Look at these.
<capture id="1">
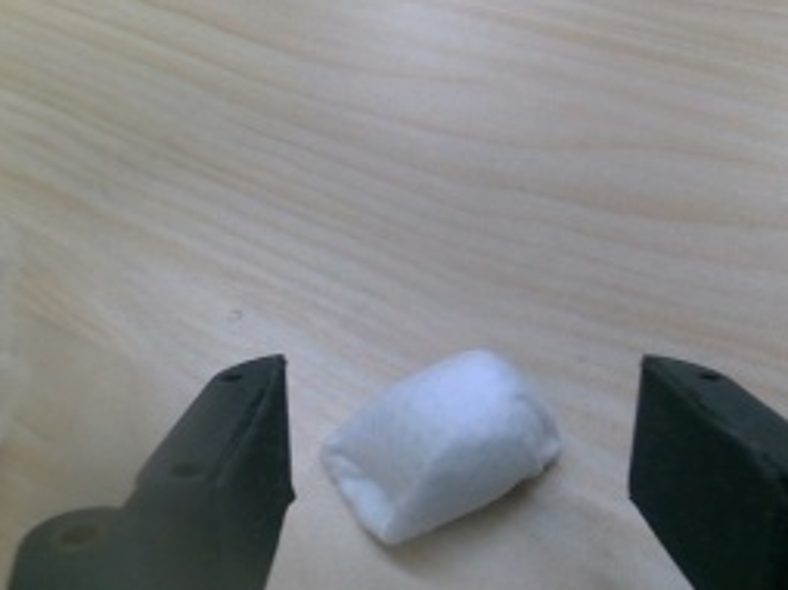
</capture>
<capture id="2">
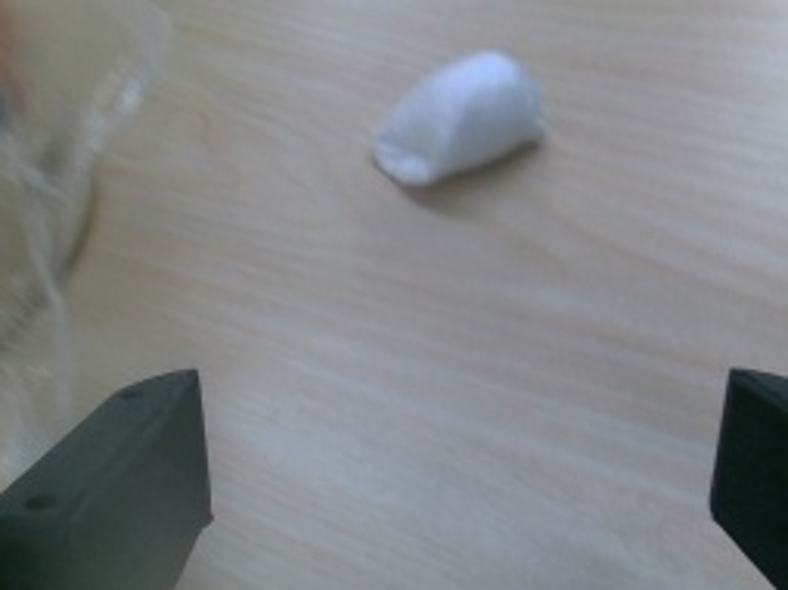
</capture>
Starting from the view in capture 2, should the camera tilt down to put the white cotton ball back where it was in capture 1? no
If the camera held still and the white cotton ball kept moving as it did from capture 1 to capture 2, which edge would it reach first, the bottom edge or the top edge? the top edge
